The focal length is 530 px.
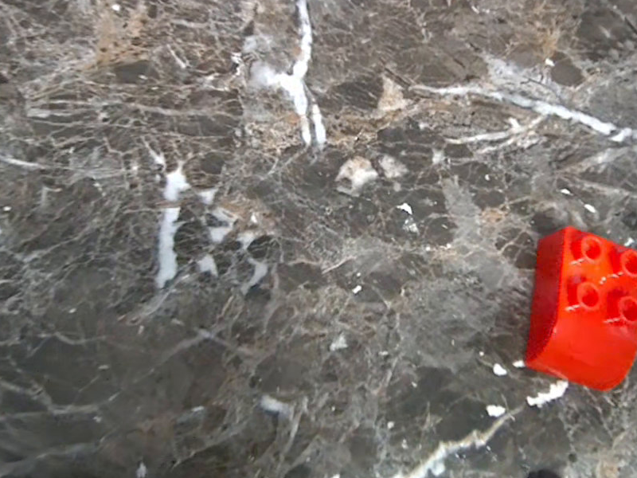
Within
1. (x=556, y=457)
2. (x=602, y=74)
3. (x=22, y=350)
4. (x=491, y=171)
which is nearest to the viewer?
(x=22, y=350)

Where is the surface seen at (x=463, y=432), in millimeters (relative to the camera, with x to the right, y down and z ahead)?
(51, 62, 190)

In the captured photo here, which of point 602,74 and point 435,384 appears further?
point 602,74

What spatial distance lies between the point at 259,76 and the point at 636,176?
166mm

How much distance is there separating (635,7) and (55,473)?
0.301m

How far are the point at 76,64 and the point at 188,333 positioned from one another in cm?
10.1

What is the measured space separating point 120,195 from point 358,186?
0.280 ft

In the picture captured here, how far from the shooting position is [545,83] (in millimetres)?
229

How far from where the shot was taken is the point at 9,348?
0.564ft

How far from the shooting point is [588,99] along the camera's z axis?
0.760 feet

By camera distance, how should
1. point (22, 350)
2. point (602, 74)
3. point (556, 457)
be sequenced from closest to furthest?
point (22, 350), point (556, 457), point (602, 74)

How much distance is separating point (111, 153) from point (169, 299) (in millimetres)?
53

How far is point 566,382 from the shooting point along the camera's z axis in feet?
0.655

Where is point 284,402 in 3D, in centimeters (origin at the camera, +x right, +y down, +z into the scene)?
(-1.1, 4.9, 18.2)

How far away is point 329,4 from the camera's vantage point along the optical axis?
220 millimetres

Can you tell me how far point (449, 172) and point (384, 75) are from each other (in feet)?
0.151

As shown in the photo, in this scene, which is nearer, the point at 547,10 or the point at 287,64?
the point at 287,64

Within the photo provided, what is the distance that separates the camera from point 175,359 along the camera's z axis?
17.9 cm

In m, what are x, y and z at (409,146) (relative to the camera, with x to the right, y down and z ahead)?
(0.037, -0.036, 0.211)

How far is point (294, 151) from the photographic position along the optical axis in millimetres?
202

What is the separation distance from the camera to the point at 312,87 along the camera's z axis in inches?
8.25

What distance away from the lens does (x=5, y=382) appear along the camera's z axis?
17.0 cm

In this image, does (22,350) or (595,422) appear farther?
(595,422)
